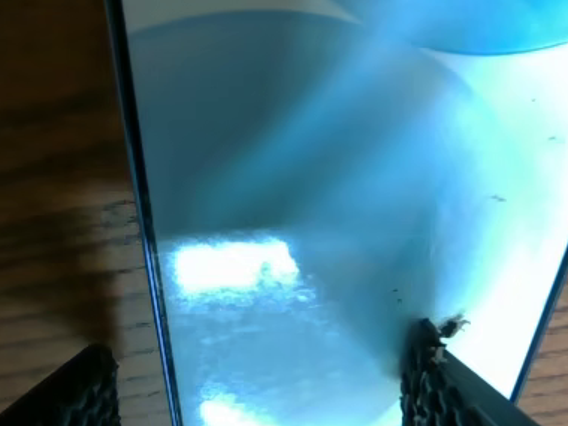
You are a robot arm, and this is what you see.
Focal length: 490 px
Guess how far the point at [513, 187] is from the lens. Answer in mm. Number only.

88

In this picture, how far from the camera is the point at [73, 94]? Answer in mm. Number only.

71

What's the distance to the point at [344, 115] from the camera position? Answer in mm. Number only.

75

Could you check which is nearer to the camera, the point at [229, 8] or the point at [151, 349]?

point at [229, 8]

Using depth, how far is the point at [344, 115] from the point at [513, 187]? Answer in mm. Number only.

35

